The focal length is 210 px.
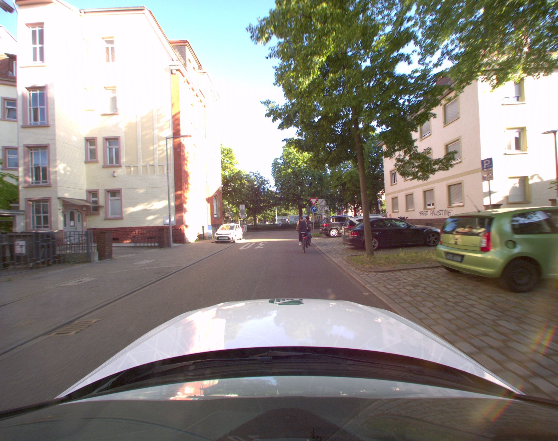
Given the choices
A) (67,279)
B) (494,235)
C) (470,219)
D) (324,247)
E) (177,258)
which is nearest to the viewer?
(494,235)

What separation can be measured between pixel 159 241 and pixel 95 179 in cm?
682

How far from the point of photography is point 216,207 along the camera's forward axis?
78.2 ft

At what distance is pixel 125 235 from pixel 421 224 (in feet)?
64.0

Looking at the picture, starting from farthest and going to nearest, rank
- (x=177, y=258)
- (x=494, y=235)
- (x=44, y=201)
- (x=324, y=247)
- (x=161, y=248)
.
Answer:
1. (x=44, y=201)
2. (x=161, y=248)
3. (x=324, y=247)
4. (x=177, y=258)
5. (x=494, y=235)

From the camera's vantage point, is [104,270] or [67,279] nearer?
[67,279]

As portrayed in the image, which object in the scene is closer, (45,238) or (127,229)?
(45,238)

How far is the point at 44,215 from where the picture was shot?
14160 millimetres

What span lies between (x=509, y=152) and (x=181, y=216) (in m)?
22.0

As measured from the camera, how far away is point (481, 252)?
3.93 meters

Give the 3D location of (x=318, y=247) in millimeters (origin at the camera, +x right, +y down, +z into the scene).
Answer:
(1940, 1496, 11225)

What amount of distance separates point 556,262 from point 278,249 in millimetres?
8881

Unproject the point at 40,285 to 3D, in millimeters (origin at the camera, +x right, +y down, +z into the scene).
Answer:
(-6300, 1686, 5418)

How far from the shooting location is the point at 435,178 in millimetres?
16863

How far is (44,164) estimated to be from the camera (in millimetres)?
15645

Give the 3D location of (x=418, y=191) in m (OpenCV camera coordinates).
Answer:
(12.38, -2.49, 19.01)

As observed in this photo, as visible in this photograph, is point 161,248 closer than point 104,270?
No

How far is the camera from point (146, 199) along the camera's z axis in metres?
15.9

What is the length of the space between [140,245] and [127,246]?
3.29 feet

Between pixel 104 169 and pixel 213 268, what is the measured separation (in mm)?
15392

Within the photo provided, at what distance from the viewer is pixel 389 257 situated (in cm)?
677

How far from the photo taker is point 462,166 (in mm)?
14250

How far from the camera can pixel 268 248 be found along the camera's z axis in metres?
11.5
